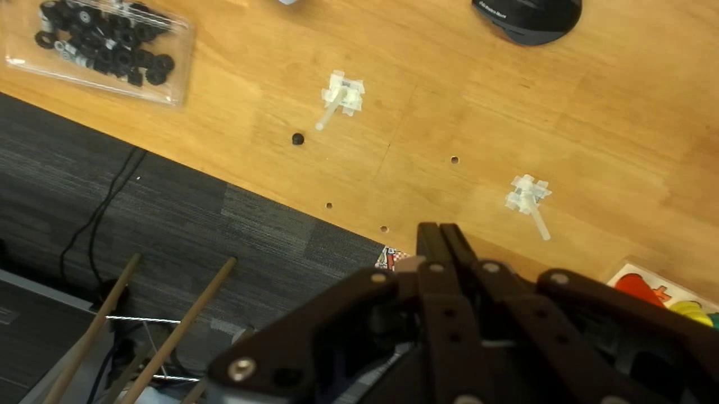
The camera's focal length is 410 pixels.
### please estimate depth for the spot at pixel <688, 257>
51.7 cm.

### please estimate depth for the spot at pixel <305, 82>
48.2 cm.

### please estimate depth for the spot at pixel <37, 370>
142.7 cm.

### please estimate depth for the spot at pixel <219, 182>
148.1 cm.

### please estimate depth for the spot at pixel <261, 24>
45.8 cm.

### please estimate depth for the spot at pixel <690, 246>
51.0 cm.

